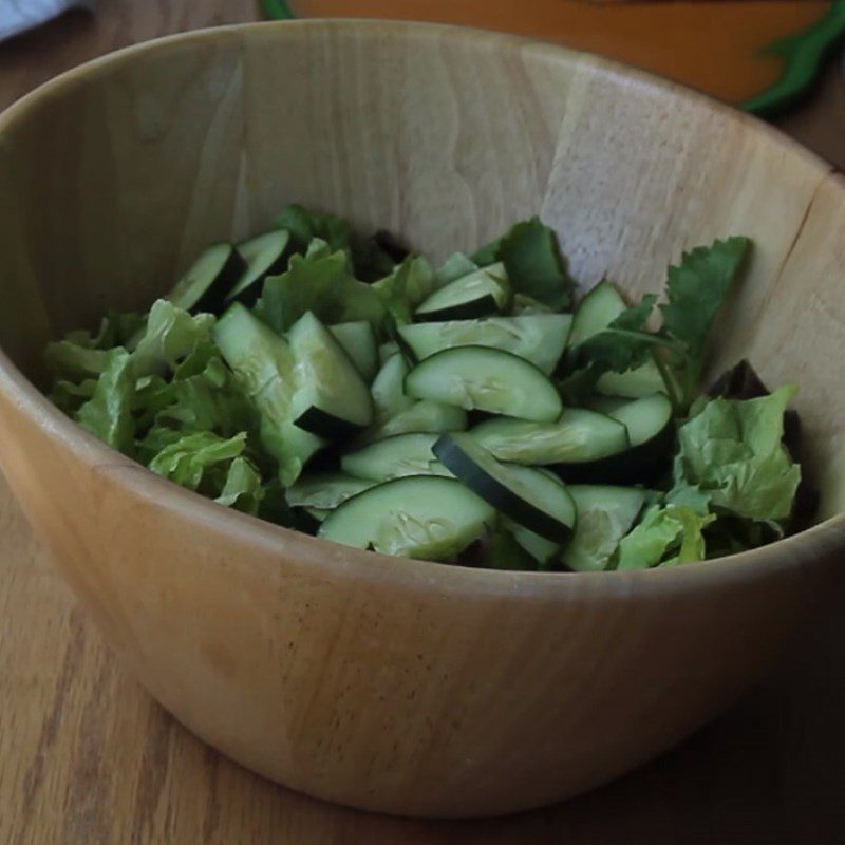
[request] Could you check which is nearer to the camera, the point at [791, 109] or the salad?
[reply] the salad
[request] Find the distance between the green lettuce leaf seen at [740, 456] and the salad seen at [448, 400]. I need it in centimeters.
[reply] 9.0 centimetres
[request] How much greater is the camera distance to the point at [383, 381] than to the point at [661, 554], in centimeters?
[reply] 7.6 centimetres
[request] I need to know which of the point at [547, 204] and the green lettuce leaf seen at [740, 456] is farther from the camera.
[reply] the point at [547, 204]
